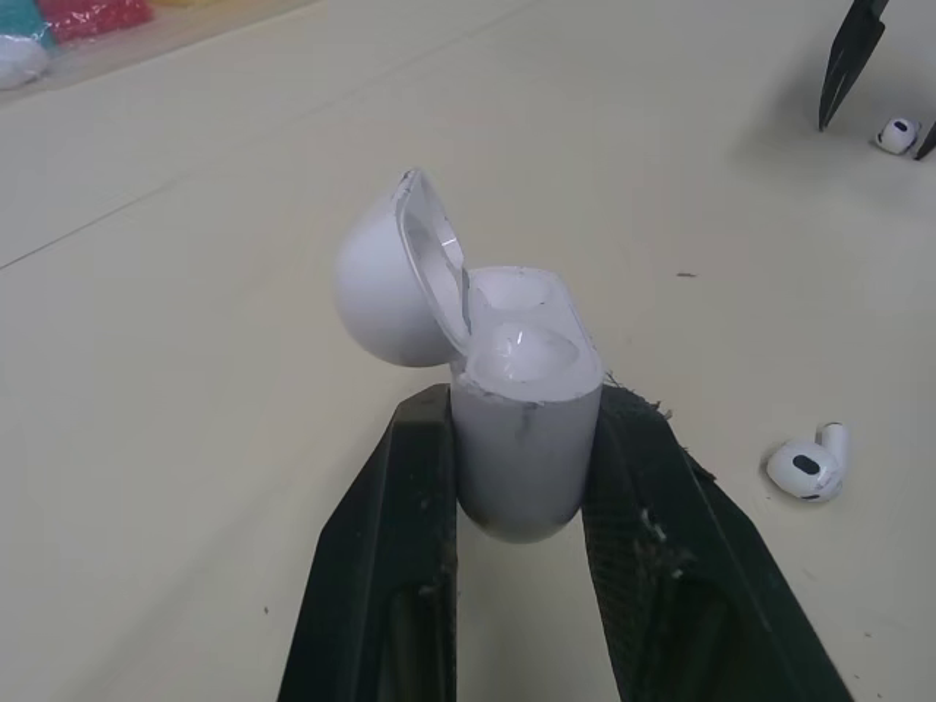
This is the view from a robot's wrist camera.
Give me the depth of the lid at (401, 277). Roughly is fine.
0.08 metres or so.
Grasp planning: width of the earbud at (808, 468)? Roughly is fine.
Approximately 0.02 metres.
